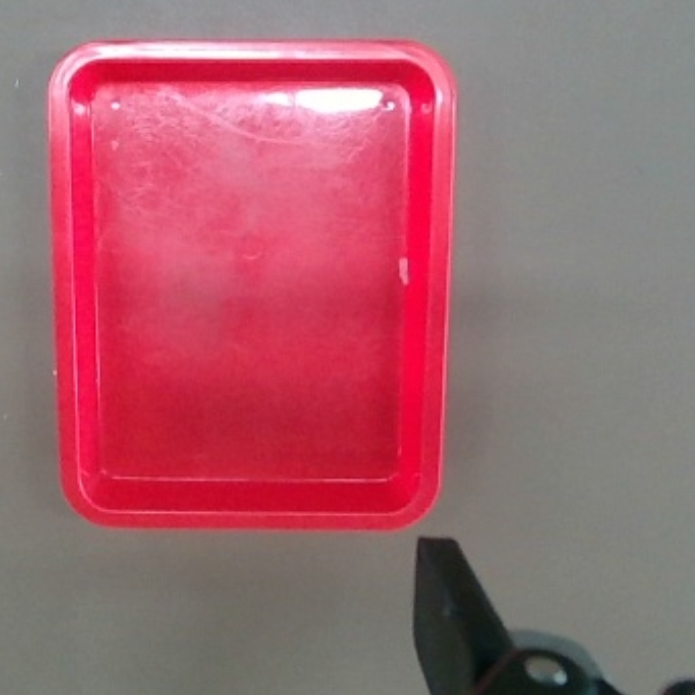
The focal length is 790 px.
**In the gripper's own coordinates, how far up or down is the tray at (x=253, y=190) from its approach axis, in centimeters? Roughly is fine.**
up 7

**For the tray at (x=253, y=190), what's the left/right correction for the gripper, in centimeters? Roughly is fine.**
right 2

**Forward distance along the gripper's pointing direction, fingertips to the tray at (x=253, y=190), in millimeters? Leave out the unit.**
397

